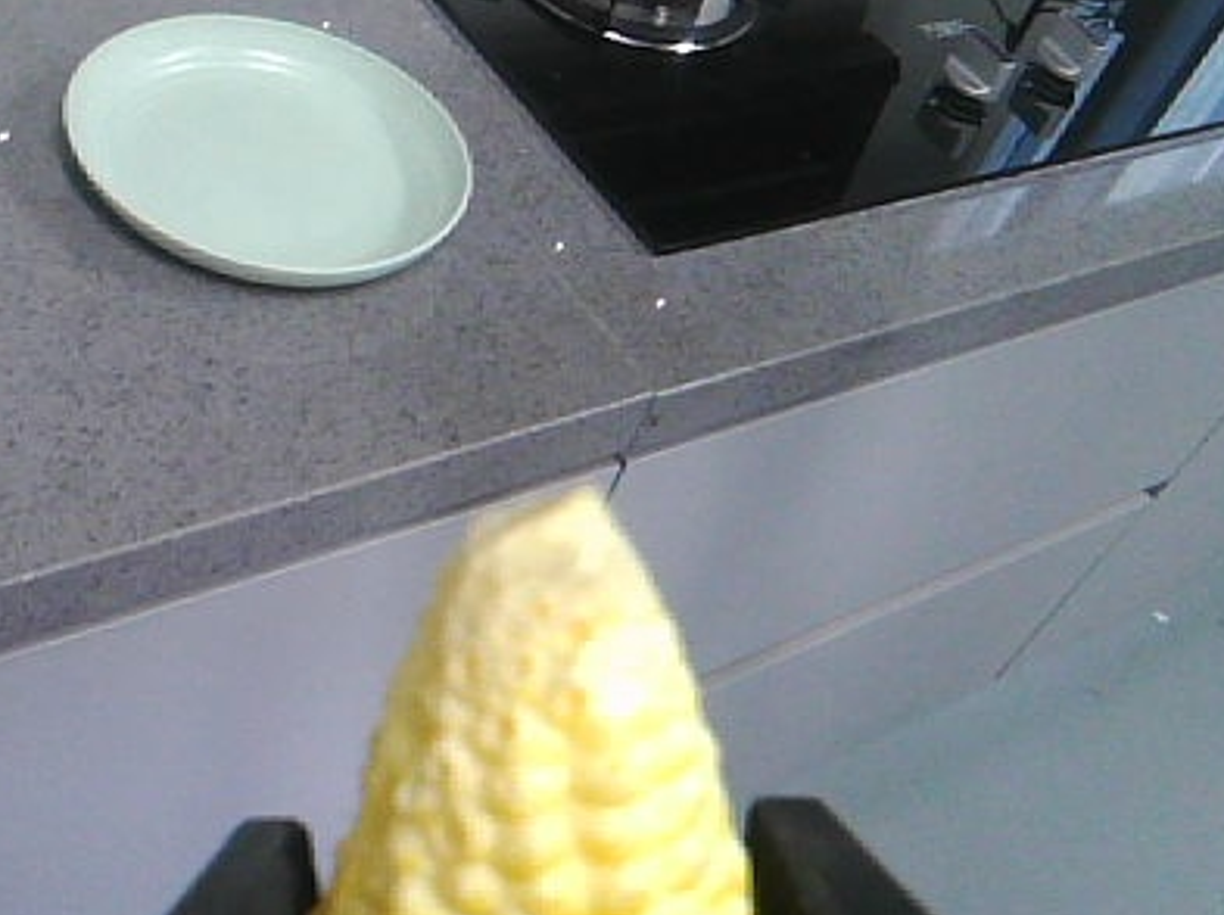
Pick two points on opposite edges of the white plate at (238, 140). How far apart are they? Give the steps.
Real size ~ 19.4 cm
Edges: (69, 84), (459, 214)
Size in the image = sqrt((459 - 69)**2 + (214 - 84)**2) = 411 px
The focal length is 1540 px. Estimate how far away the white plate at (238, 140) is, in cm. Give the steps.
Distance from the camera = focal length * real size / size in the image = 1540 * 19.4 / 411 = 72.7 cm
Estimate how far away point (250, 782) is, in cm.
81.0
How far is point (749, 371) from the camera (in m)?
0.778
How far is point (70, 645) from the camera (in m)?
0.629
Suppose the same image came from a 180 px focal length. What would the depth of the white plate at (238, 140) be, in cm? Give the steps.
Distance from the camera = focal length * real size / size in the image = 180 * 19.4 / 411 = 8.5 cm
